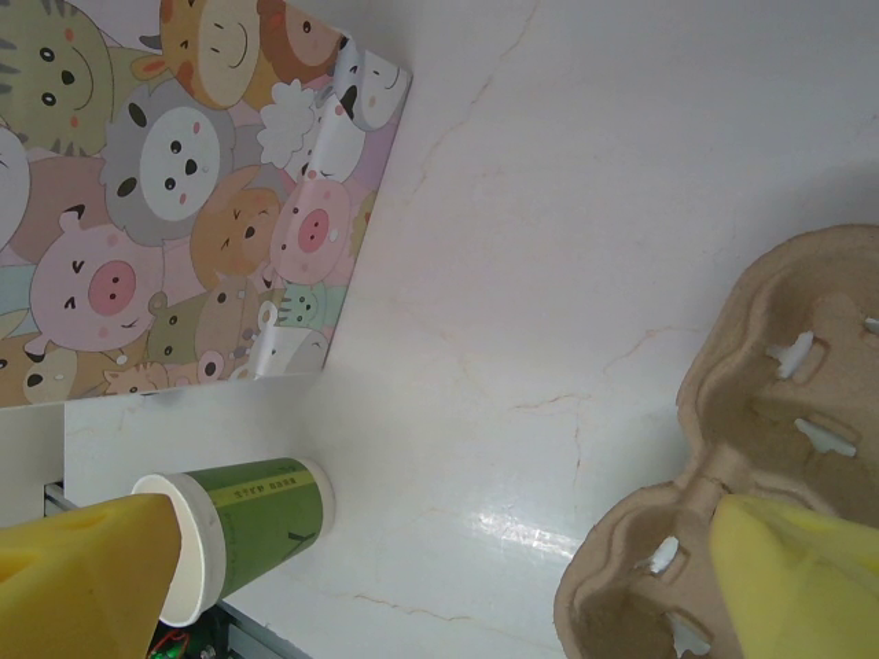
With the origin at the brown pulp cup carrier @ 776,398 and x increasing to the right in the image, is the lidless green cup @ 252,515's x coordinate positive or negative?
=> negative
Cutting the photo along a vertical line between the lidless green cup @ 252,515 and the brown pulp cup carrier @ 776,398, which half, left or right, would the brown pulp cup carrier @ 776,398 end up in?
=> right
